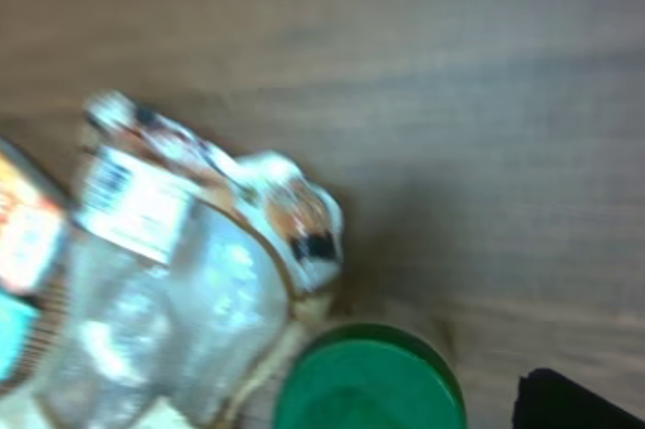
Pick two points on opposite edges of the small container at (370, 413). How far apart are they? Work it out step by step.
True size: about 6.3 cm
Edges: (274, 417), (465, 417)
Size in the image = 465 - 274 = 191 px
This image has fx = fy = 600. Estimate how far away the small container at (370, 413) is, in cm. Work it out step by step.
Distance from the camera = focal length * true size / size in the image = 600 * 6.3 / 191 = 19.8 cm
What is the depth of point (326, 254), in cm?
25.9
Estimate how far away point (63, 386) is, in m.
0.283
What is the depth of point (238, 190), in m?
0.267
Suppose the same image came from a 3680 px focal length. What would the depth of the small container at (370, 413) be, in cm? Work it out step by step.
Distance from the camera = focal length * true size / size in the image = 3680 * 6.3 / 191 = 121.4 cm
